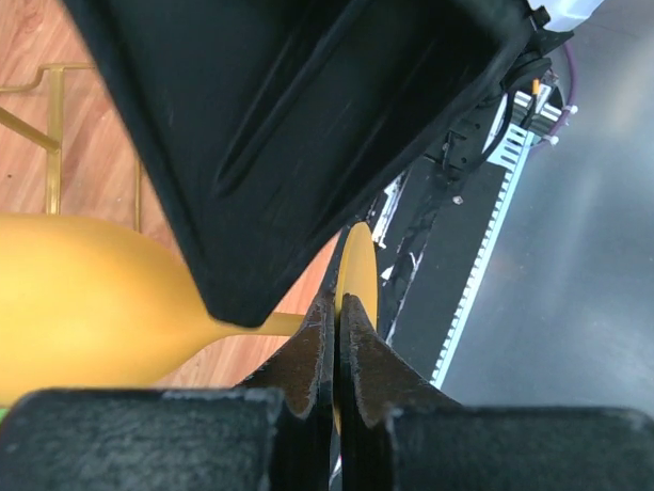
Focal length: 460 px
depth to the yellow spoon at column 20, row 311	0.153 m
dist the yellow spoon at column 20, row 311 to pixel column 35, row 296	0.006 m
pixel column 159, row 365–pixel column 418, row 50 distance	0.141 m
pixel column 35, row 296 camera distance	0.154 m
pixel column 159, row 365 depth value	0.166 m
